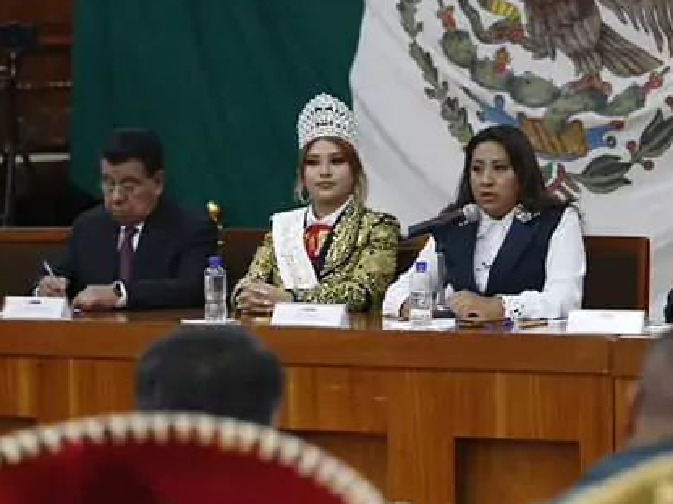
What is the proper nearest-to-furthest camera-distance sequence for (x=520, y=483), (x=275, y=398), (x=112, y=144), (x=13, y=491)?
(x=13, y=491) < (x=275, y=398) < (x=520, y=483) < (x=112, y=144)

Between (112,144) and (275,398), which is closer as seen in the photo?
(275,398)

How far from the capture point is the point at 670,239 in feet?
39.3

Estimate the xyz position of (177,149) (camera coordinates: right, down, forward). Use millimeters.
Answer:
(-445, -287, 12939)

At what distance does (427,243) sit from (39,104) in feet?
22.3

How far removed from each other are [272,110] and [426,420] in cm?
449

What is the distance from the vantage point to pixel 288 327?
8616mm

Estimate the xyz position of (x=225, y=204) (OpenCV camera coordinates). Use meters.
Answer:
(-0.31, -0.13, 12.82)

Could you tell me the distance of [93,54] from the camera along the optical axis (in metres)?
13.2

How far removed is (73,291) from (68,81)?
627 cm

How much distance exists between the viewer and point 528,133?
40.5 feet

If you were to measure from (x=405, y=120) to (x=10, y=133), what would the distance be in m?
3.07

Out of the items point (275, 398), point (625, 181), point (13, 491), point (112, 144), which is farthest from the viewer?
point (625, 181)

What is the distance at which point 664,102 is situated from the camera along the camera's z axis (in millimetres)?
12006

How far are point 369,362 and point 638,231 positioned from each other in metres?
3.79

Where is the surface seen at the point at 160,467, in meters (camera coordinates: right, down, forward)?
(-0.07, 0.08, 1.82)

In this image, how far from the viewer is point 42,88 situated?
1631 centimetres

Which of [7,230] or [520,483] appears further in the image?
[7,230]

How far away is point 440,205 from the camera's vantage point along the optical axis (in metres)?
12.3

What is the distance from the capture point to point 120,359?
8767mm

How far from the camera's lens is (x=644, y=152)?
12053 millimetres

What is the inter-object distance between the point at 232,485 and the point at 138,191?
8.28m

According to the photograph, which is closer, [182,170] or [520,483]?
[520,483]
